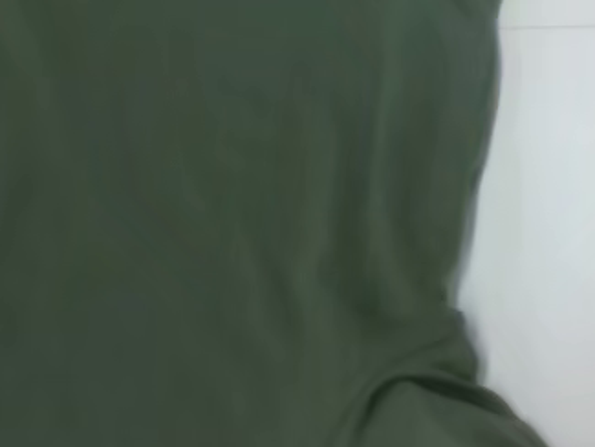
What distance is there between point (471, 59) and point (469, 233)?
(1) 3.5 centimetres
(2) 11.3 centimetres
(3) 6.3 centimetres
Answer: 3
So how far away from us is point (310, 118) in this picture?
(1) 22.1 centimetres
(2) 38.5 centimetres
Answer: 2
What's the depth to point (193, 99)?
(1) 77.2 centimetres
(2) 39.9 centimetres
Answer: 2
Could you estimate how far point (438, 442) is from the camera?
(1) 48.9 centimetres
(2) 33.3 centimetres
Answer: 2
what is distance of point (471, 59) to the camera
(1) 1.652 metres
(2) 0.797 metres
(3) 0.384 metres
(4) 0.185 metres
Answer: 3
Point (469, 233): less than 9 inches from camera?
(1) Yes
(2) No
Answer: 2
